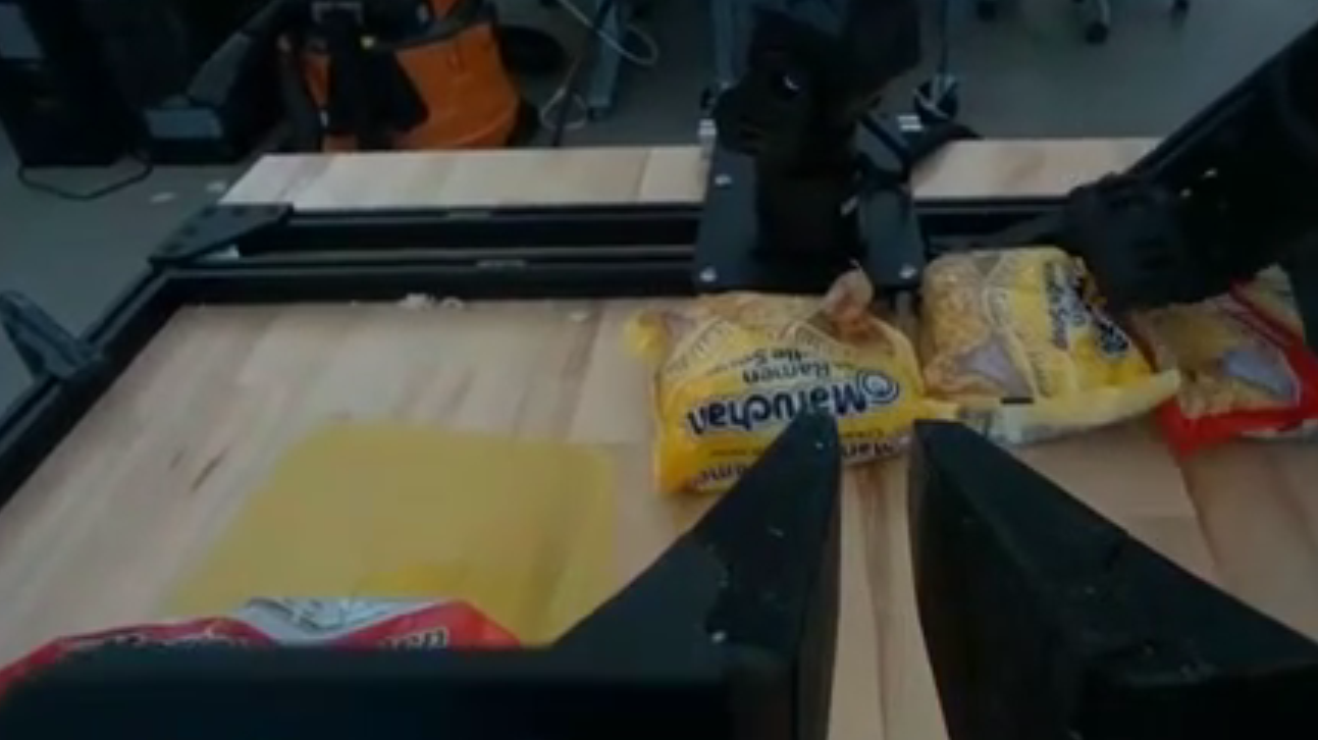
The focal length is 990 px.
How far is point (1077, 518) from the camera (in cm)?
7.9
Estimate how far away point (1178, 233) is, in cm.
42.0
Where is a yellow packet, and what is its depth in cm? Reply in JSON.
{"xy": [1038, 362], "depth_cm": 42.2}
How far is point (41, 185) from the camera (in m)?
2.526
